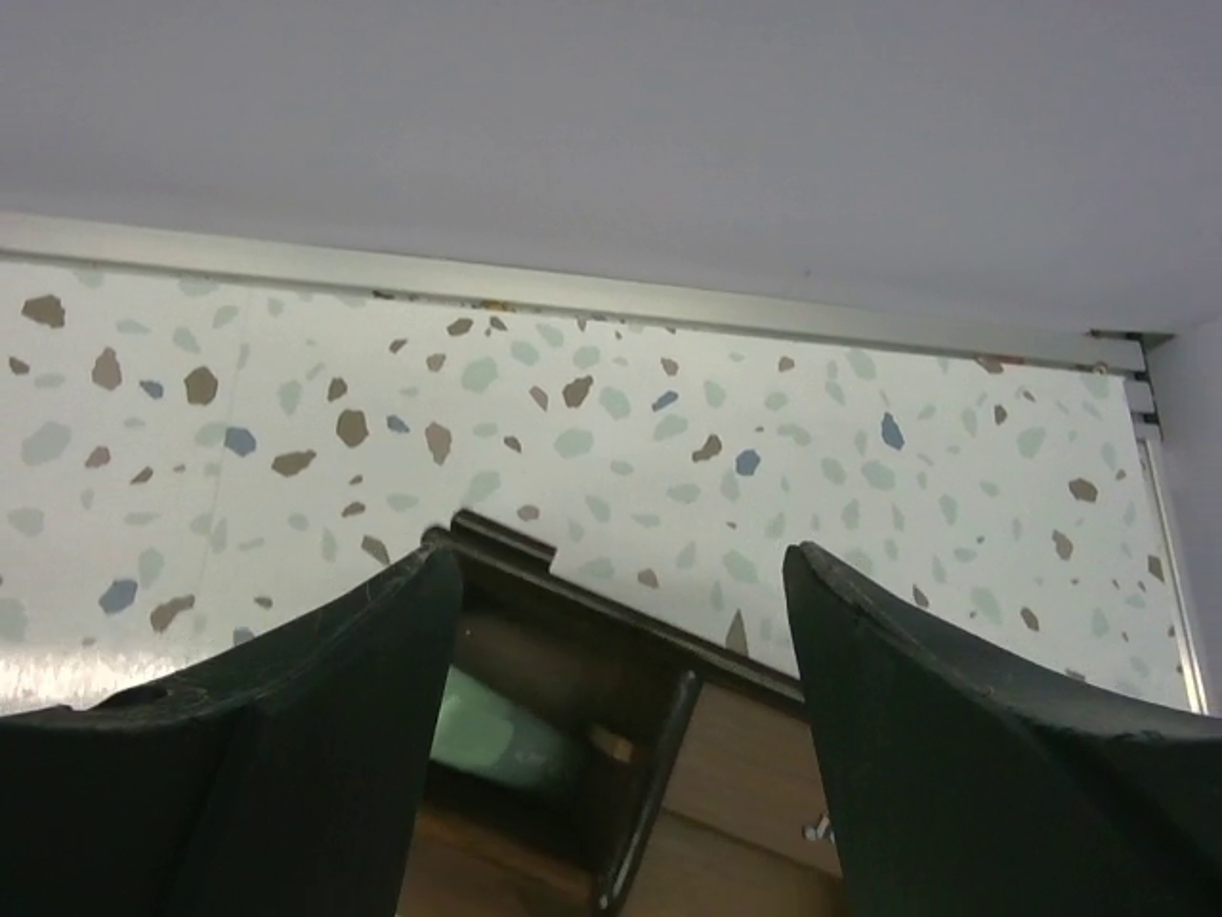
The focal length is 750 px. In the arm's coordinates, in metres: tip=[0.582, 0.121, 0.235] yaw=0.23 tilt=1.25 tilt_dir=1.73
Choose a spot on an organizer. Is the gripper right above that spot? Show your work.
Organizer: pixel (764, 767)
Spot straight below the gripper: (574, 619)
Error right in the image ≈ 0.060 m
Error up in the image ≈ -0.039 m
Image right, in the arm's axes = (cos(yaw), sin(yaw)) = (cos(0.23), sin(0.23)) = (0.974, 0.228)
Image up, in the arm's axes = (-sin(yaw), cos(yaw)) = (-0.228, 0.974)
Move = error right × image right + error up × image up = 0.060 × (0.974, 0.228) + (-0.039) × (-0.228, 0.974) = (0.067, -0.024) m
Goal = tip + move = (0.582, 0.121) + (0.067, -0.024) = (0.649, 0.097) m
Length of the move = √(0.067² + (-0.024)²) = 0.071 m
Lined up (within 0.02 m)? 0.071 ≥ 0.02, so no
